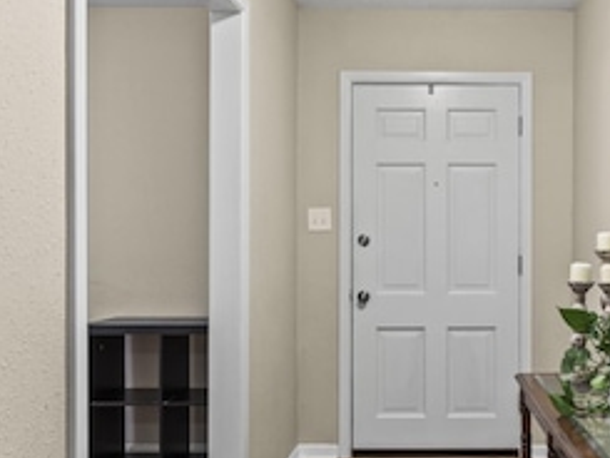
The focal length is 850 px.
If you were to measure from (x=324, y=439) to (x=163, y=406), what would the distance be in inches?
32.6

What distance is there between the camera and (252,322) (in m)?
3.38

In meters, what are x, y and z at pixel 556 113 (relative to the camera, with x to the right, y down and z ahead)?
(1.29, -0.60, 4.26)

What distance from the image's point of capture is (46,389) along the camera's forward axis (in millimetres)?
1612

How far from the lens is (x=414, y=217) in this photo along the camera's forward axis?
4.38 meters

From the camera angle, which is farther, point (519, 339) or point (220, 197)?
point (519, 339)

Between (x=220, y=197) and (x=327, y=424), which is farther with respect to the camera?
(x=327, y=424)

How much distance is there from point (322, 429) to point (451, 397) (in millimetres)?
688

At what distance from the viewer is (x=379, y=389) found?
14.4 ft

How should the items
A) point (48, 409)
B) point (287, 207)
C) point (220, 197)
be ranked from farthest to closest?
point (287, 207) → point (220, 197) → point (48, 409)

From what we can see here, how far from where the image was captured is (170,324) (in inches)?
163

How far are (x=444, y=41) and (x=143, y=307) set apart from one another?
2035 millimetres

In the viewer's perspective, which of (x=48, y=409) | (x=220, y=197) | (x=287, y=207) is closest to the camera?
(x=48, y=409)

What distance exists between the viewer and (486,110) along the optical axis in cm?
433

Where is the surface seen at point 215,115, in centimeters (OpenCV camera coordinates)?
(-31, -40, 320)

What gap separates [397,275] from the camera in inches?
172

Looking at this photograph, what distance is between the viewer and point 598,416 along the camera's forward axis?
2.07 m

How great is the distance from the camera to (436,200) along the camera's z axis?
436 centimetres

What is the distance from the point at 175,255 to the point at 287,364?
2.71ft

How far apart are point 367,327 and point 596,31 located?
184cm

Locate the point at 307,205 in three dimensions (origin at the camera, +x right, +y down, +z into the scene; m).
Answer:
(0.03, -0.12, 4.38)

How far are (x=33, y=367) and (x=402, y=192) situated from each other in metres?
3.01

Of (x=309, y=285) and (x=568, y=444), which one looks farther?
(x=309, y=285)
